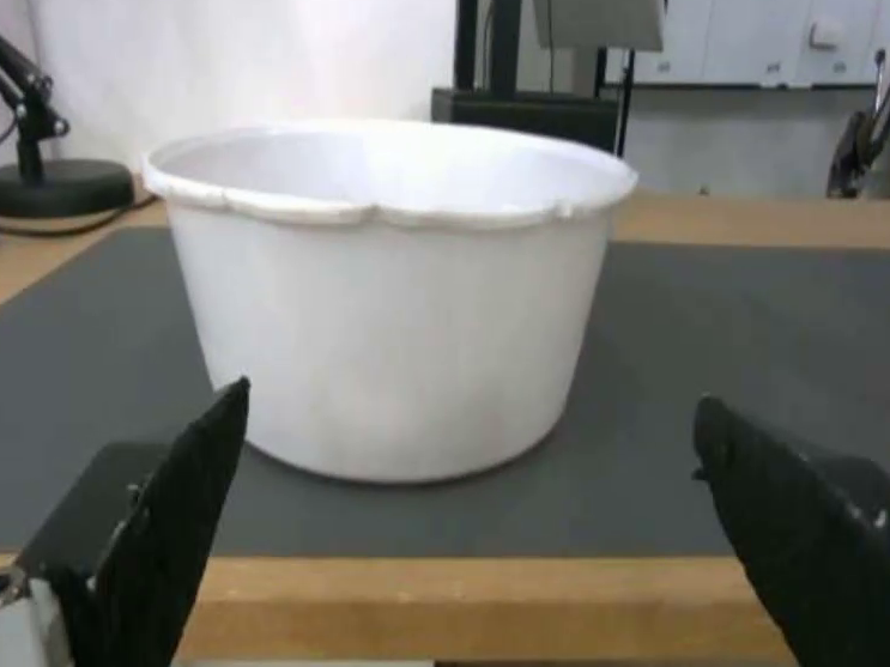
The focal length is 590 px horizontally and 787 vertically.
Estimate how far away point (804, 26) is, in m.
2.801
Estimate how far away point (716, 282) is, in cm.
48.6
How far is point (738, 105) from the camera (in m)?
3.028
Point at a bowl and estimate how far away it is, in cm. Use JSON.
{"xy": [389, 292], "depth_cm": 21.6}
